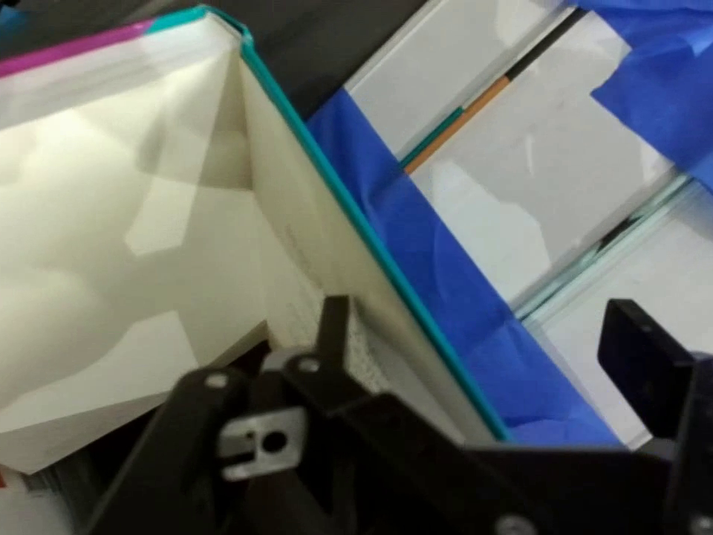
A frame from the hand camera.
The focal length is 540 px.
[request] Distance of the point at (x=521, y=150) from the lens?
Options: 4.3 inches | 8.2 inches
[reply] 8.2 inches
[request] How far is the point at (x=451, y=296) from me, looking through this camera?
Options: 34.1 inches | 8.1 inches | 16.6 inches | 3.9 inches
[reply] 8.1 inches
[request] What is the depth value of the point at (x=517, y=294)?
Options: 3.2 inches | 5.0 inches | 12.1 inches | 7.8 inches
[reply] 7.8 inches
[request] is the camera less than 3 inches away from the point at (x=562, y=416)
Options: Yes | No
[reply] No
